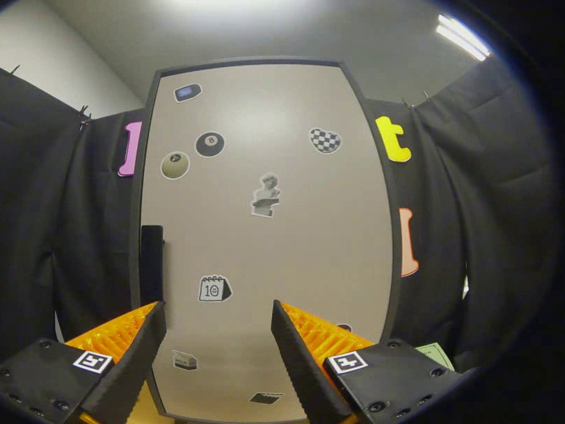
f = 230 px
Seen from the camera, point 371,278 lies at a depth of 11 inches.
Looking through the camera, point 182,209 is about 11 inches away.
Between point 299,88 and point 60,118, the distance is 53 inches.
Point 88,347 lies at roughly 2 inches from the camera.
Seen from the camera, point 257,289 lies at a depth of 11 inches.
